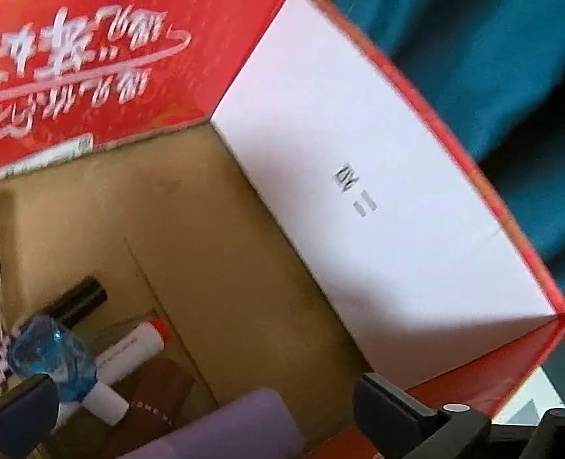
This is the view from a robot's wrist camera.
distance camera to the red cap at (160, 330) (millimeters) = 242
the purple case at (210, 456)/the surface at (300, 170) farther from lens = surface at (300, 170)
camera-to-surface at (233, 365) distance (millimeters) = 251
sensor-to-surface at (340, 282) distance (millimeters) = 280
farther from camera (the surface at (44, 48) vs the surface at (563, 387)) = surface at (563, 387)
camera depth of the surface at (436, 182) (millimeters) = 227
distance the purple case at (210, 456) to the red cap at (160, 330) (millimeters) = 76
